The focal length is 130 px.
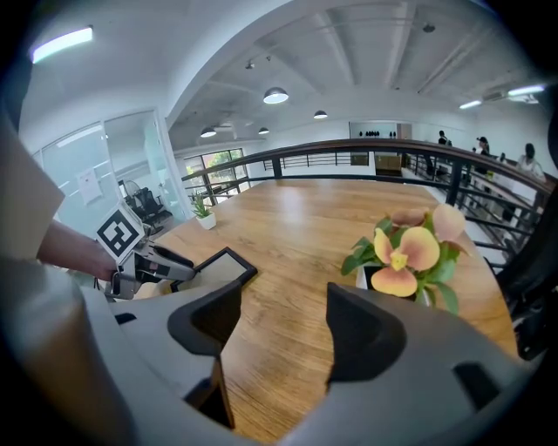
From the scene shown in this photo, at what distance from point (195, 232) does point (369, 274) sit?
490 millimetres

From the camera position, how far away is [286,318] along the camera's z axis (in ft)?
0.504

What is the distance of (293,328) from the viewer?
14.0cm

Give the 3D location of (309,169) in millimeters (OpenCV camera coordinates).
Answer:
(1272, -2280, 5591)

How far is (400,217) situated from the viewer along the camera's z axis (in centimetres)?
9.5

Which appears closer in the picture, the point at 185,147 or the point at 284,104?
the point at 185,147

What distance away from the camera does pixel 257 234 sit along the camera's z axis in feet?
1.137

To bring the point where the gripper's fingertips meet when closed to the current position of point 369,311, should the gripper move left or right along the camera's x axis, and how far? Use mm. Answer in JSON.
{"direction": "right", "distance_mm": 50}

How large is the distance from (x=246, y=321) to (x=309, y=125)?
6.337m

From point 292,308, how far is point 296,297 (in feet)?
0.063

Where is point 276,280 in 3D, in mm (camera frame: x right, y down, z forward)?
(-6, 102, 213)

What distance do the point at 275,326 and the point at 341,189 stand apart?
567 mm

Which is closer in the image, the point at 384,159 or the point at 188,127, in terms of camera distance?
the point at 188,127

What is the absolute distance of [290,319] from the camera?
15.2cm

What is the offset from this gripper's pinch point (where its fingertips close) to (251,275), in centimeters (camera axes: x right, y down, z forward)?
(-4.5, 4.6, 11.7)

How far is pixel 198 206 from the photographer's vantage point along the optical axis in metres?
0.390

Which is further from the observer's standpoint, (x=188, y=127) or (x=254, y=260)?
(x=188, y=127)

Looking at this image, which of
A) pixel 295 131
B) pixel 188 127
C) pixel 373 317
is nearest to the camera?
pixel 373 317

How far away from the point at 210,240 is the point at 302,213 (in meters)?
0.286

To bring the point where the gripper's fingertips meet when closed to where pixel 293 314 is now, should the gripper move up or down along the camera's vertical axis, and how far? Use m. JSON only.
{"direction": "down", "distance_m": 0.076}

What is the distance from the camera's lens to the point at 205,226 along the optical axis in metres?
0.411

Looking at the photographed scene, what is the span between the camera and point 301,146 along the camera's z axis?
83.0 cm

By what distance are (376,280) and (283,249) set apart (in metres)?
0.211

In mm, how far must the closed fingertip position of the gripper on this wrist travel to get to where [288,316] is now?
94

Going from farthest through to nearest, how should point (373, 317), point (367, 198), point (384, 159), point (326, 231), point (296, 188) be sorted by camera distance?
1. point (384, 159)
2. point (296, 188)
3. point (367, 198)
4. point (326, 231)
5. point (373, 317)

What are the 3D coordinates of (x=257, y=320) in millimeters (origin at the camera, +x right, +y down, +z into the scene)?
(-31, 139, 154)

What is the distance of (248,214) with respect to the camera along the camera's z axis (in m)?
0.469
